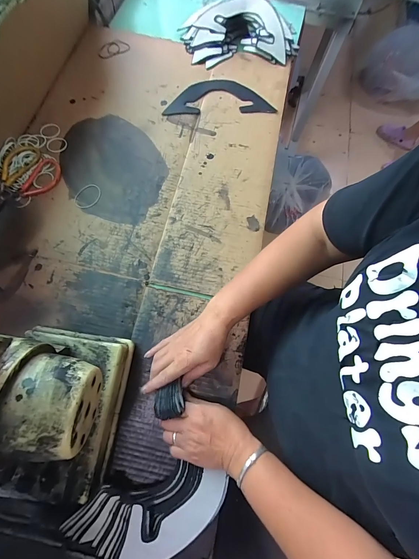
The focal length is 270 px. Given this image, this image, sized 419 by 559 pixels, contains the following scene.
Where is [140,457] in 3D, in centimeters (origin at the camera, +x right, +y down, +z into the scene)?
(-10.7, 27.1, 40.9)

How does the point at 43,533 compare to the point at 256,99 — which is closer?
the point at 43,533

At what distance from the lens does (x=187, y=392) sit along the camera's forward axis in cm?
42.0

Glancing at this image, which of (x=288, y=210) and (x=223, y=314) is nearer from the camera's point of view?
(x=223, y=314)

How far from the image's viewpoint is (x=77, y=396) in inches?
10.36

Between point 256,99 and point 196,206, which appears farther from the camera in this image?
point 256,99

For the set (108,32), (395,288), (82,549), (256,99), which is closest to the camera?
(395,288)

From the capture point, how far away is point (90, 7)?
72.7 centimetres

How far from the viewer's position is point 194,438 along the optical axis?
0.364 meters

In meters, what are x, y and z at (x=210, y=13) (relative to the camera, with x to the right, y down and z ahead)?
(0.002, -0.684, 0.678)

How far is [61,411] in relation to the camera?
0.252 meters

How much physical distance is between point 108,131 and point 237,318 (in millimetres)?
529

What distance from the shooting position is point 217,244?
52.8 cm

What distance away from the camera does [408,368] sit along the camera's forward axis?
0.216m

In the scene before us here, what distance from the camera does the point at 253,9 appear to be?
2.228 ft

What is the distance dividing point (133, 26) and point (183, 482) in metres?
1.445

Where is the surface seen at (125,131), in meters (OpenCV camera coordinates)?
(-0.194, -0.341, 0.605)

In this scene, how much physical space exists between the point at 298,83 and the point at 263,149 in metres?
1.478

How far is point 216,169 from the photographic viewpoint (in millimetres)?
583

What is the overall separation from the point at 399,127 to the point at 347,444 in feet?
6.718

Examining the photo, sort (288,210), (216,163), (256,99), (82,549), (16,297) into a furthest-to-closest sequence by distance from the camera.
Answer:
1. (288,210)
2. (256,99)
3. (216,163)
4. (16,297)
5. (82,549)

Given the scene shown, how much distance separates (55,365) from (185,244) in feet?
1.039

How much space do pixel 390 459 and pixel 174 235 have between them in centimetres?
44.3
